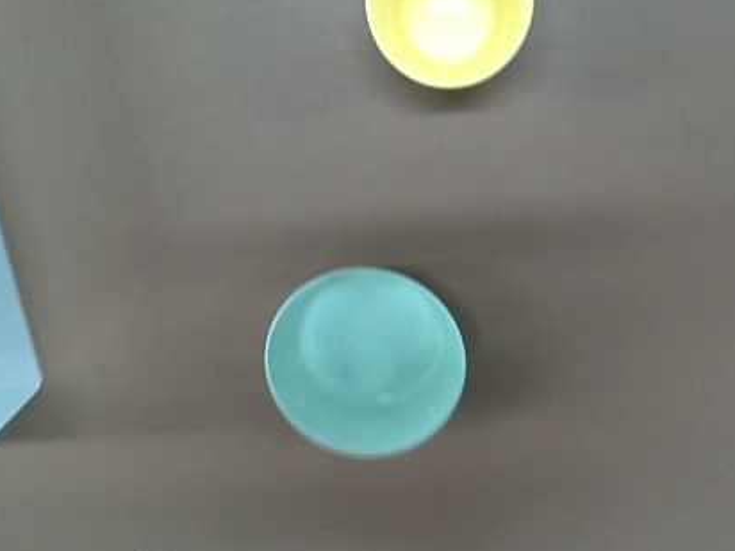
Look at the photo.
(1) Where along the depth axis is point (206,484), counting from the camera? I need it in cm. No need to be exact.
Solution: 50 cm
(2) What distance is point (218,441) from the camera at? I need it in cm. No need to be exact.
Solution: 49 cm
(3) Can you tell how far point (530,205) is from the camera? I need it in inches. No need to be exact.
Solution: 17 in
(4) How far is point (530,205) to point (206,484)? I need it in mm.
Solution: 302 mm
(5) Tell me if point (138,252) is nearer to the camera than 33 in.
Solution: yes
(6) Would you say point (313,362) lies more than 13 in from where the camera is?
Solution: yes
